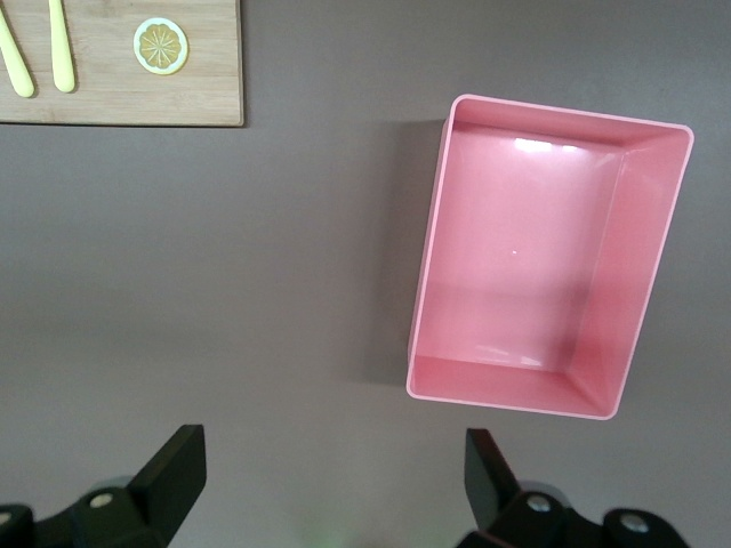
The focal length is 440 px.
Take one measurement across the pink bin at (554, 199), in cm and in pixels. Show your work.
Actual size: about 32.0 cm
Opposite edges: (525, 408), (571, 110)
Size in pixels = sqrt((571 - 525)^2 + (408 - 110)^2) = 302 px
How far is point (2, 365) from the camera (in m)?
0.595
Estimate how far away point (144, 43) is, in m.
0.490
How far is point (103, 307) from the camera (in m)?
0.576
